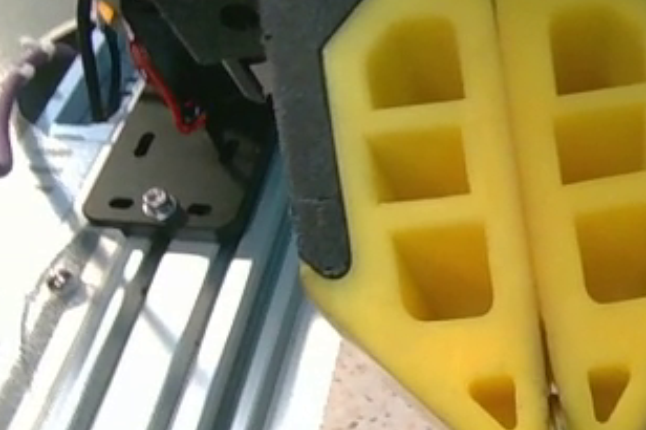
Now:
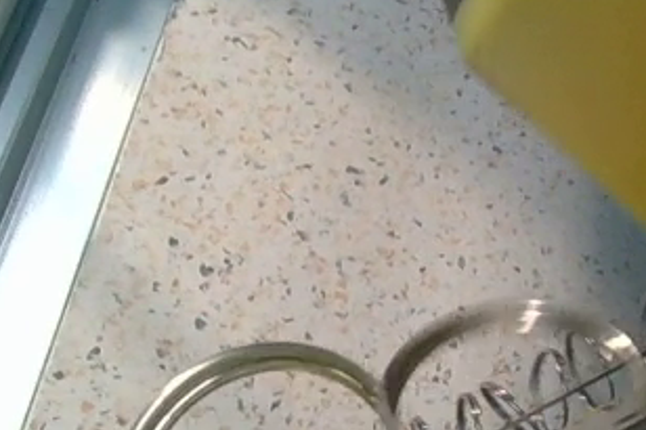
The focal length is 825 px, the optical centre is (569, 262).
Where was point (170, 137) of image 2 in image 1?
[357, 389]
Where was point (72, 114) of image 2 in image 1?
[290, 384]
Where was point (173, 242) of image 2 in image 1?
out of view
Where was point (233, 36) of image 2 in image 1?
hidden
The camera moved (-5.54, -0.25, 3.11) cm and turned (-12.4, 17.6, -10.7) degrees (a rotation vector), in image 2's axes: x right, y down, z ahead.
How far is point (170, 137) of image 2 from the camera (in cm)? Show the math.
Match in image 1: (357, 389)
Lens distortion: small
With the camera's turn undone = (357, 389) rotated by (12.4, -17.6, 10.7) degrees = (50, 141)
Parallax in x = 50 − 170 = -120 px
Pixels from centre = 50 − 569 = -519 px
Depth = (focal length × move right − pixels from centre × move ahead) / parallax = (825 × (-5.54) − (-519) × 3.11) / (-120) = (-4570.5 − (-1614.09)) / (-120) = -2956.41 / (-120) = 24.6 cm
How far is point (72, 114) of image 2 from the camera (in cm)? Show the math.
Match in image 1: (290, 384)
Lens distortion: too large to triangulate
Estimated depth ≈ 24.9 cm
